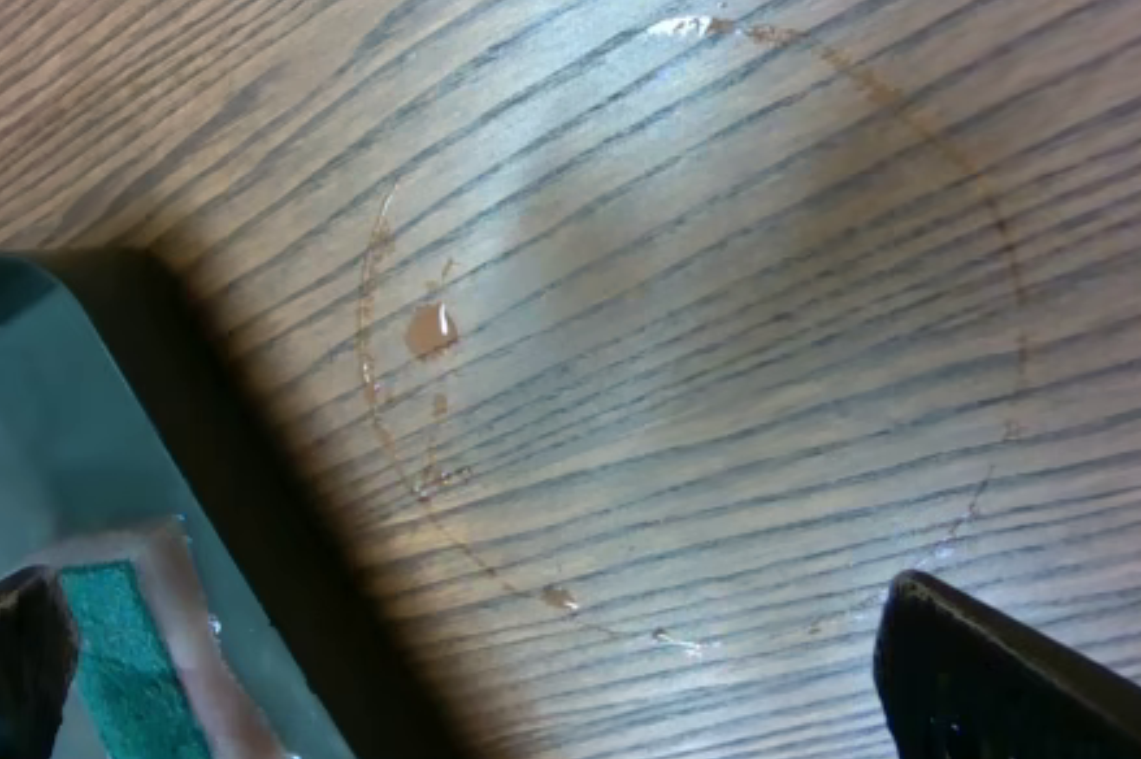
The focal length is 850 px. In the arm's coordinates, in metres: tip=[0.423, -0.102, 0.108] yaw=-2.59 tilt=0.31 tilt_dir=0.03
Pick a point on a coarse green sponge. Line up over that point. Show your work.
Coarse green sponge: pixel (123, 677)
Where the gripper would land: (603, 327)
Error right in the picture ≈ -0.128 m
Error up in the picture ≈ -0.109 m
Picture right, in the arm's axes = (cos(yaw), sin(yaw)) = (cos(-2.59), sin(-2.59)) = (-0.852, -0.524)
Picture up, in the arm's axes = (-sin(yaw), cos(yaw)) = (0.524, -0.852)
Move = error right × picture right + error up × picture up = -0.128 × (-0.852, -0.524) + (-0.109) × (0.524, -0.852) = (0.052, 0.160) m
Goal = tip + move = (0.423, -0.102) + (0.052, 0.160) = (0.475, 0.058) m
Distance to move = √(0.052² + 0.160²) = 0.168 m
Lined up before moving (within 0.02 m)? 0.168 ≥ 0.02, so no
